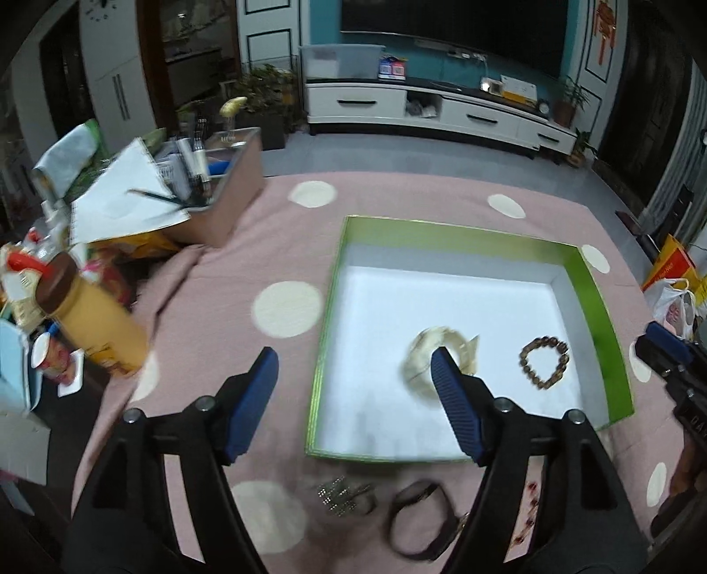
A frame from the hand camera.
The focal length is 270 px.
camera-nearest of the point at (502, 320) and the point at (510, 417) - The point at (510, 417).
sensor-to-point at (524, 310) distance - 0.271m.
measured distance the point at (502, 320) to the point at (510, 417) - 0.231m.
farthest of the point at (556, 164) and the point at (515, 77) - The point at (556, 164).
